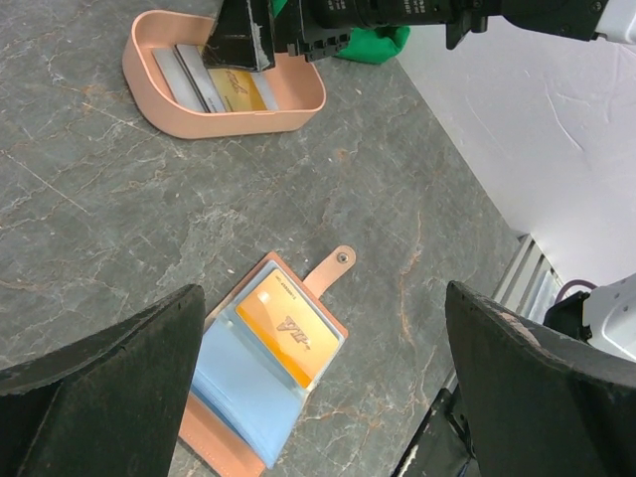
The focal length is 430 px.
Give me the depth of the card holder at <263, 393>. (Unit: cm) Return JSON. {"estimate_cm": 30.4}
What depth would a depth sensor at the camera report for the orange card at <288, 329> (cm)? Return JSON. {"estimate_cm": 34.4}
What's the depth of the spot at pixel <22, 48> in this frame (cm)? Return JSON. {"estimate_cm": 31.9}
How far does the spot at pixel <516, 248> lie from the point of view of this shot (cm)? Return JSON. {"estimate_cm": 66.7}
Distance between the card holder at <263, 393> and the orange card at <288, 329> please
(Unit: cm) Return JSON. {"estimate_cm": 5.7}
